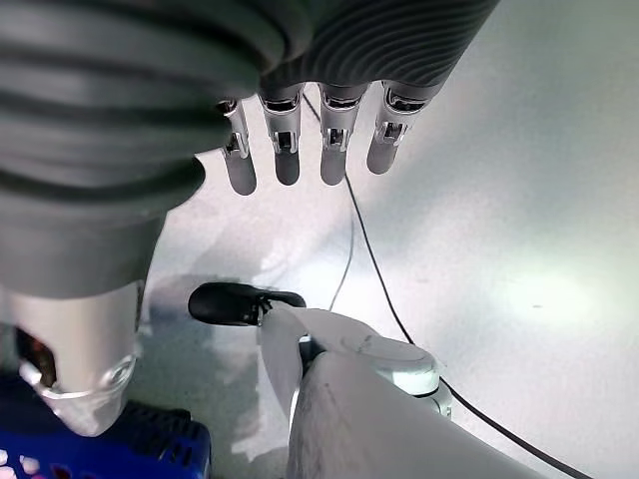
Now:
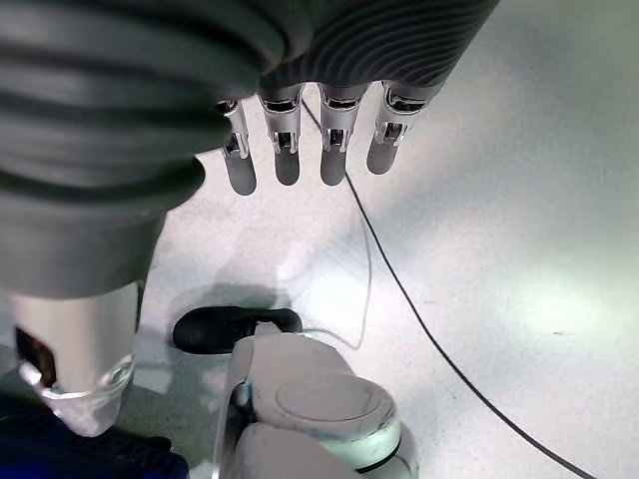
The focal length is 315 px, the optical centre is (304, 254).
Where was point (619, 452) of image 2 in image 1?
[594, 412]
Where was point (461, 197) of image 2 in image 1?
[451, 183]
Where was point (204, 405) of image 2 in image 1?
[219, 379]
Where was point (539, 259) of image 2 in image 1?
[521, 240]
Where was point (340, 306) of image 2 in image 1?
[342, 287]
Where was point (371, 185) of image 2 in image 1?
[369, 173]
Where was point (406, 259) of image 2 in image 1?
[401, 242]
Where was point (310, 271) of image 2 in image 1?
[313, 255]
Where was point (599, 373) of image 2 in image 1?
[575, 342]
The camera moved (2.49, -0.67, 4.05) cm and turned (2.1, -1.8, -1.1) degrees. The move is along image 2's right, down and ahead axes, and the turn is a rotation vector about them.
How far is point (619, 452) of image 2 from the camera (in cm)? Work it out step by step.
Match in image 1: (594, 412)
Lens distortion: too large to triangulate
Depth by eye ≈ 54.7 cm
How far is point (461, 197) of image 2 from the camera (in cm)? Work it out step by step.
Match in image 1: (451, 183)
Lens distortion: small
Corrected for the turn = (451, 183) rotated by (-2.1, 1.8, 1.1) degrees = (463, 197)
Disparity in x = 463 − 461 = 2 px, too small to triangulate
Depth by eye ≈ 56.5 cm
